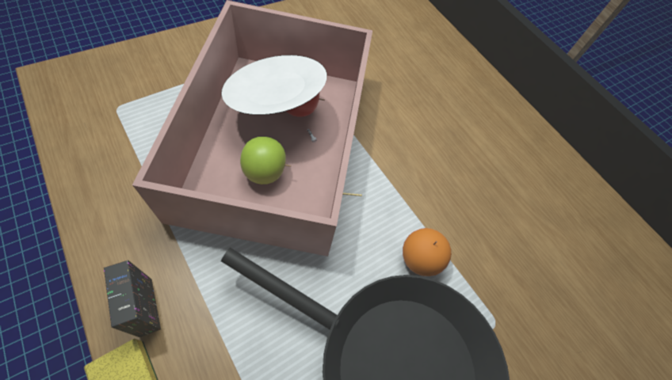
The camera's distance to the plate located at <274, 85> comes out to 615 millimetres.
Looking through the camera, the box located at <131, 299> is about 427 millimetres away.
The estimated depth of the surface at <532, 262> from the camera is 601 millimetres.
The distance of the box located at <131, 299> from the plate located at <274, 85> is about 380 millimetres.
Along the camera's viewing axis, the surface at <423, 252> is 522 millimetres out.
